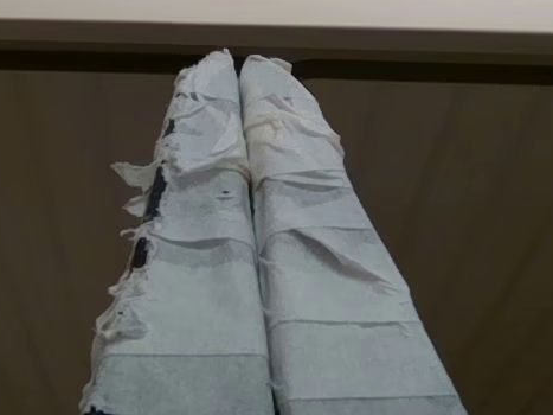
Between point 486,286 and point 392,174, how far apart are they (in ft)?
0.53

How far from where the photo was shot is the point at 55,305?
63.5cm

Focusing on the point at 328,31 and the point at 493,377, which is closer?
the point at 328,31

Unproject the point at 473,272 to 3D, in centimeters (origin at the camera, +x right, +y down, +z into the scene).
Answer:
(14.3, 4.6, 60.2)

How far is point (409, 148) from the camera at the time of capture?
48.2 centimetres

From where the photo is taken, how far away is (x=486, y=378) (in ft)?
2.49

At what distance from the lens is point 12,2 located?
0.39 meters

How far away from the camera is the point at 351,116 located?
454 mm

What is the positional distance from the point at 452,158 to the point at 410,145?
3.1 cm

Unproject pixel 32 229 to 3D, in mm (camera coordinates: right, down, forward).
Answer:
(-175, 16, 540)

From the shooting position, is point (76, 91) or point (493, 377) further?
point (493, 377)

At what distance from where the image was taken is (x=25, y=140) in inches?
18.11

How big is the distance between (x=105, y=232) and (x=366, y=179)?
0.616 feet

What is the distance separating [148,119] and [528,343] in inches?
16.28

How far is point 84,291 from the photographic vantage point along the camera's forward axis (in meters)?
0.62

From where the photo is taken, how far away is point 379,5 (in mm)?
413

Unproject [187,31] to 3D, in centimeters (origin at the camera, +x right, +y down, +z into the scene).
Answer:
(-4.7, -9.3, 39.8)

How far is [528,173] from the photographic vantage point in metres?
0.51

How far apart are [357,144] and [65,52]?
18.2cm

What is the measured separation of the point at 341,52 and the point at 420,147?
9.2cm
